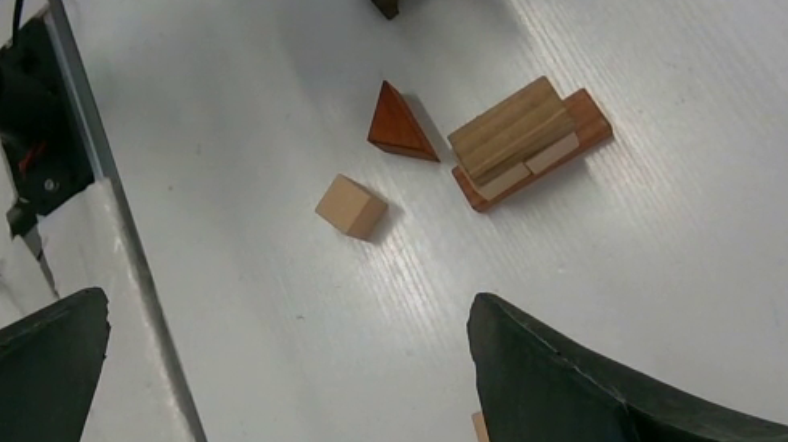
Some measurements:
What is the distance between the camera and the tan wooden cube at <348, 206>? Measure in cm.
Approximately 40.4 centimeters.

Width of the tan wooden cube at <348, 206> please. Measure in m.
About 0.038 meters, judging by the image.

